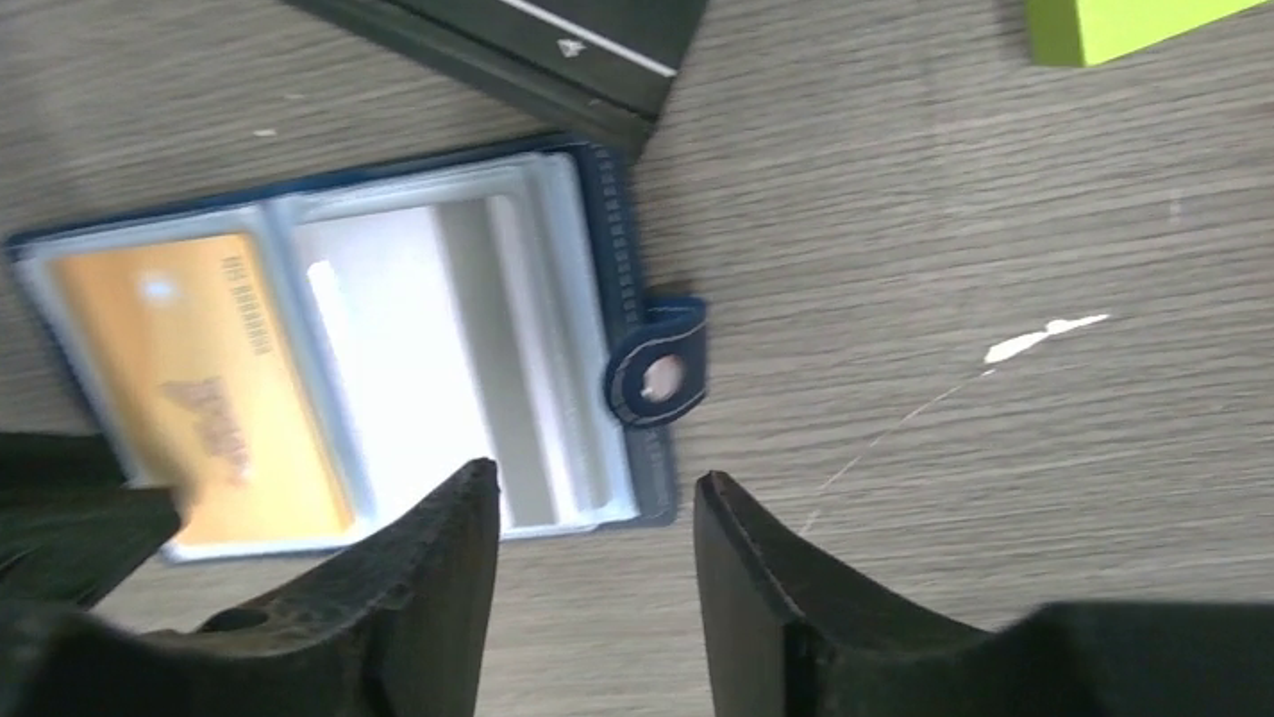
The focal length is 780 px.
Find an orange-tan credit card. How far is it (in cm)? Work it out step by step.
Location: (177, 329)
Edges: (146, 245), (256, 544)
Apparent span = √((256 - 146)² + (544 - 245)²) = 319 px
Actual span ≈ 8.4 cm
Distance from the camera = focal length · actual span / apparent span = 780 · 8.4 / 319 = 20.5 cm
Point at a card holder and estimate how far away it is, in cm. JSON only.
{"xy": [345, 329], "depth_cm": 18.8}
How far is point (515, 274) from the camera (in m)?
0.18
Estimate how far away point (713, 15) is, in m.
0.16
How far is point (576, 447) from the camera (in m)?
0.20
